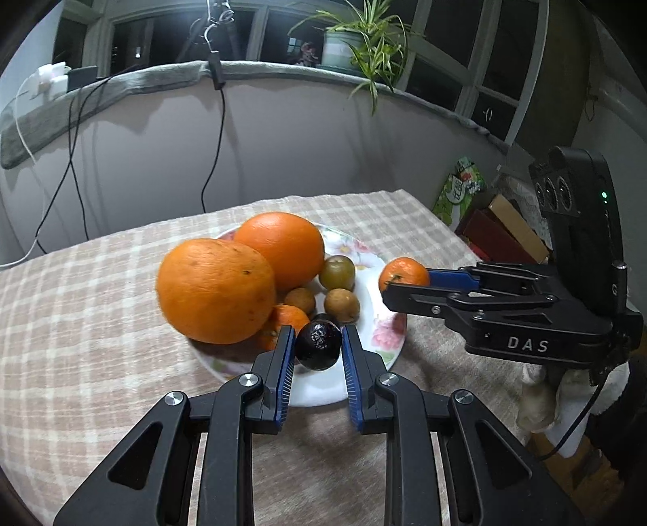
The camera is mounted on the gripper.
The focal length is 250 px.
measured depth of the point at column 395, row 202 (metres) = 0.41
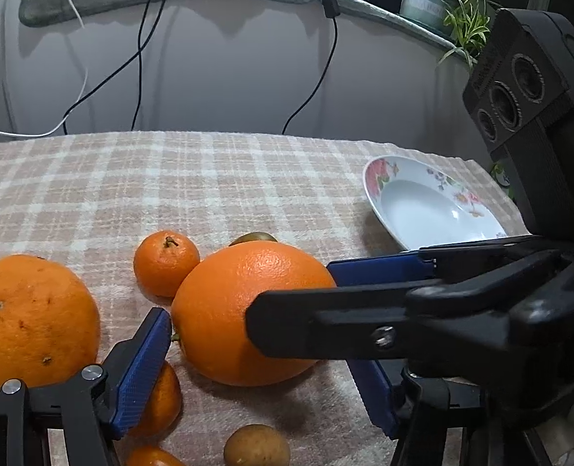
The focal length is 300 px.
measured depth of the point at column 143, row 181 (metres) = 0.22
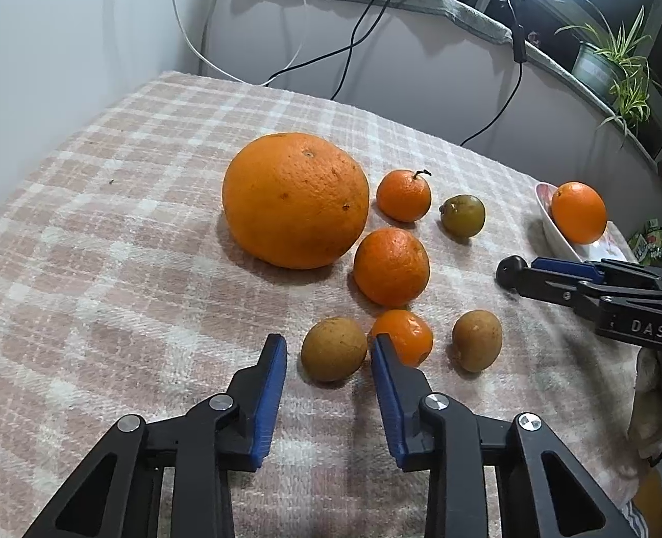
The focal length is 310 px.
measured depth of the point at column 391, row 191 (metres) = 0.20
